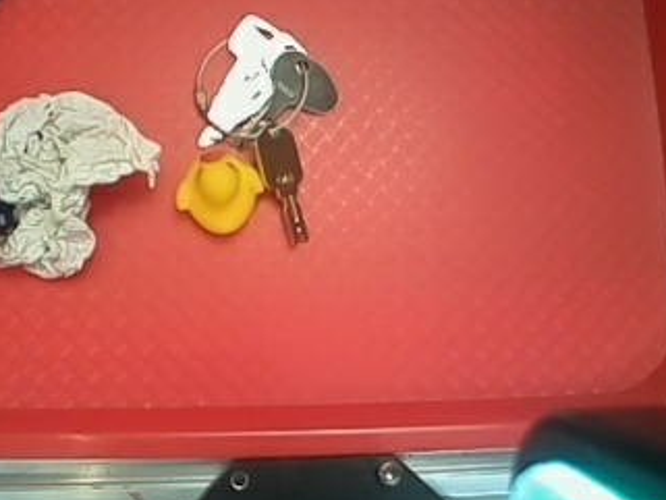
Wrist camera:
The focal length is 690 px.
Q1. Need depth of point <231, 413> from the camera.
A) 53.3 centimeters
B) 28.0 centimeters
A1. B) 28.0 centimeters

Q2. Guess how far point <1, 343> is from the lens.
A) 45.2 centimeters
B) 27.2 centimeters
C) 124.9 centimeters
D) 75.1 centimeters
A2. B) 27.2 centimeters

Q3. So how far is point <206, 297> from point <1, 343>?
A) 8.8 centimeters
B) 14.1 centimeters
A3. A) 8.8 centimeters

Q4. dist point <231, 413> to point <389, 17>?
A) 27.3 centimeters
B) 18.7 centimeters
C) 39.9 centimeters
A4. B) 18.7 centimeters

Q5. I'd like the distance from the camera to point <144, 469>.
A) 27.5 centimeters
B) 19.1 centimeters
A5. A) 27.5 centimeters

